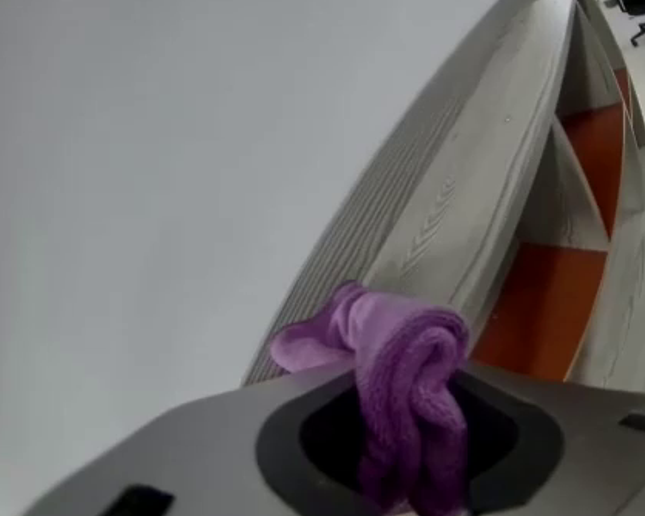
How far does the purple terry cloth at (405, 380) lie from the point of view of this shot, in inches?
2.8 in
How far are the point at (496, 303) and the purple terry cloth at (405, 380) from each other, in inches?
10.9 in
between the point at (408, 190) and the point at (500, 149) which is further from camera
The point at (408, 190)
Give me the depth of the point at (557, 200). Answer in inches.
5.8 in
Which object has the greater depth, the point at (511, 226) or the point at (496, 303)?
The point at (496, 303)
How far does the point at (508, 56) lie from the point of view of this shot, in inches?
6.1 in
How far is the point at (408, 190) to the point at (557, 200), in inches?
6.2 in
